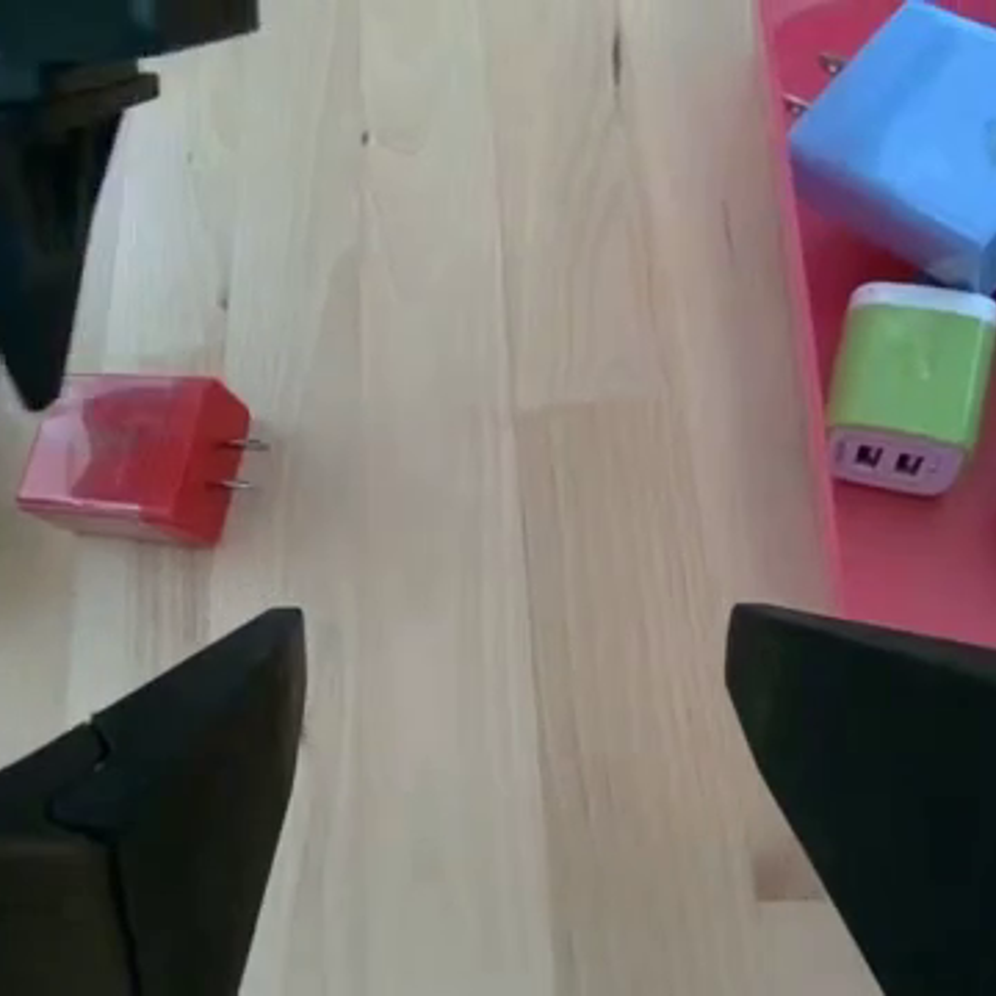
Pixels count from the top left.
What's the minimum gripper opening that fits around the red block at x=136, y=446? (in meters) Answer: 0.061 m.
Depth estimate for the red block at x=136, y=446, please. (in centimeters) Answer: 25.9 cm.
